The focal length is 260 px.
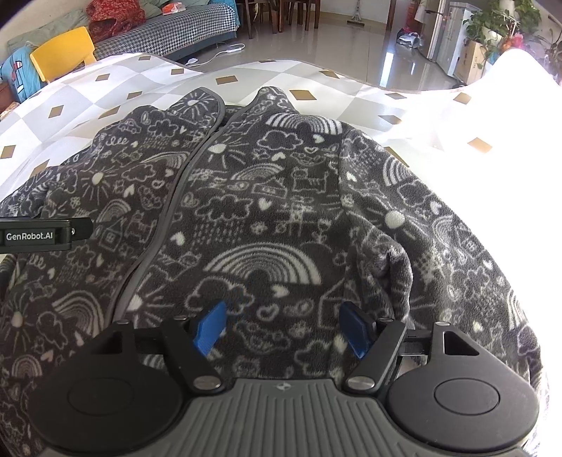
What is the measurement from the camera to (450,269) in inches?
7.18

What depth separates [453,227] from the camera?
20.9 cm

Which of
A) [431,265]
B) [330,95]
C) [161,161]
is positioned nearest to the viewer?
[431,265]

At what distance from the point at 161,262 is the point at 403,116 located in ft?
1.570

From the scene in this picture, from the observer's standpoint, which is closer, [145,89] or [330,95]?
[330,95]

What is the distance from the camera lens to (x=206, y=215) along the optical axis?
20.1cm

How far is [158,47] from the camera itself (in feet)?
3.315

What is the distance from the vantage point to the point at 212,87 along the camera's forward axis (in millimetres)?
441

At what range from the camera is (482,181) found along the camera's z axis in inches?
11.22

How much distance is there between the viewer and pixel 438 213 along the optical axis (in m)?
0.218

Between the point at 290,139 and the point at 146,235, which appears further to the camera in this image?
the point at 290,139

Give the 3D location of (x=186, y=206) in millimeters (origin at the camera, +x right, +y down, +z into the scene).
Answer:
(-79, -31, 203)

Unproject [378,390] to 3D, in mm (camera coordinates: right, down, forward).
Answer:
(23, 36, 54)

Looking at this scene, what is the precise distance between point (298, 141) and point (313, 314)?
0.592 ft

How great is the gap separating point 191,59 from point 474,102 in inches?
65.44

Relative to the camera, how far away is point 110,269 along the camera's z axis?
0.174 meters

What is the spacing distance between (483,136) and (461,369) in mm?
536

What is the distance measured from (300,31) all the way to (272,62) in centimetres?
248.5

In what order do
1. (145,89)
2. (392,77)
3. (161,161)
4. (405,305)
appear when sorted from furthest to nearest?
(392,77) > (145,89) > (161,161) > (405,305)

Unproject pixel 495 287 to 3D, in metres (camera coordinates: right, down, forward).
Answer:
(0.186, 0.039, 0.171)

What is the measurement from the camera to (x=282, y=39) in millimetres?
1867

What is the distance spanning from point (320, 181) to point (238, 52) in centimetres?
189.8

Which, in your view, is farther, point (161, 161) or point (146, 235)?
point (161, 161)
